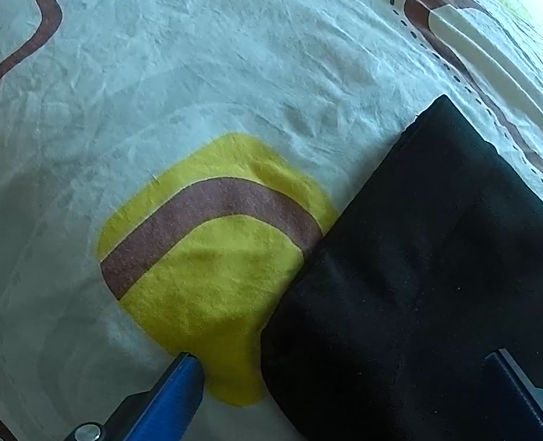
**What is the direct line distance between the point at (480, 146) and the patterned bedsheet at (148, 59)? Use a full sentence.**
The distance from the point at (480, 146) to the patterned bedsheet at (148, 59) is 5.9 inches.

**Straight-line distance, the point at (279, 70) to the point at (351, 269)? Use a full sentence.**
distance from the point at (279, 70) to the point at (351, 269) is roughly 3.9 inches

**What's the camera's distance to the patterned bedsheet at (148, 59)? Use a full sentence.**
The depth of the patterned bedsheet at (148, 59) is 5.4 inches.

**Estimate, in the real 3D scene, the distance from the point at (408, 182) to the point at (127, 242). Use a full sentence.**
In the real scene, the point at (408, 182) and the point at (127, 242) are separated by 4.0 inches, point to point.

